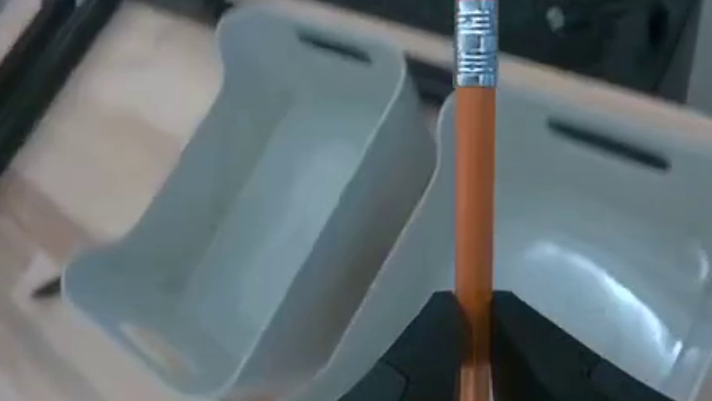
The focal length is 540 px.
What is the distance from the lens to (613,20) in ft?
1.973

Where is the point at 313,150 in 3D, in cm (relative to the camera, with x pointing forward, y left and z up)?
(37.4, 2.7, 3.3)

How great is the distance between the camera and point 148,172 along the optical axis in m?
0.441

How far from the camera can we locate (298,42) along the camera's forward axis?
334 mm

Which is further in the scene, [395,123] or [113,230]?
[113,230]

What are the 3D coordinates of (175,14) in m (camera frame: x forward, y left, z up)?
(0.502, 0.157, 0.164)

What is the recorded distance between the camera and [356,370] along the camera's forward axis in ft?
0.856

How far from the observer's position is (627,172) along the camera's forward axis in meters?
0.233

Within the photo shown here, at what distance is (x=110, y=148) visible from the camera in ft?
1.548

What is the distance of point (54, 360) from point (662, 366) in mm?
400

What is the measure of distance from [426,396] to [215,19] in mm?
436

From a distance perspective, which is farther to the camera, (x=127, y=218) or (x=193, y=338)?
(x=127, y=218)

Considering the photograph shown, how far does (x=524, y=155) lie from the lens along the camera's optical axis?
0.276 metres

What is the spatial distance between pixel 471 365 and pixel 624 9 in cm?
62.9

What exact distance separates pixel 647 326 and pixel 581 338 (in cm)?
3.2

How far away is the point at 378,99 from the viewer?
0.346 m

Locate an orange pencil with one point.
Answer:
(473, 165)
